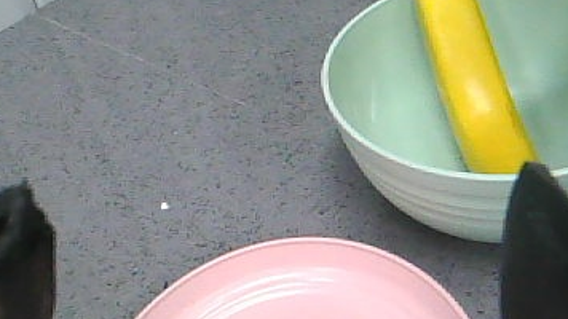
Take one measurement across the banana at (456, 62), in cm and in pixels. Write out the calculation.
Actual span ≈ 3.9 cm
Edges: (434, 71), (494, 48)
Span in pixels = √((494 - 434)² + (71 - 48)²) = 64 px
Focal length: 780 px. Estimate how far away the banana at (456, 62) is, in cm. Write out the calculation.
Distance from the camera = focal length × actual span / span in pixels = 780 × 3.9 / 64 = 47.5 cm
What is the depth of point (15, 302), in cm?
10.3
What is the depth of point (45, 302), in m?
0.114
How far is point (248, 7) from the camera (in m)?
0.735
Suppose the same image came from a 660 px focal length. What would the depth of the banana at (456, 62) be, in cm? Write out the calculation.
Distance from the camera = focal length × actual span / span in pixels = 660 × 3.9 / 64 = 40.2 cm
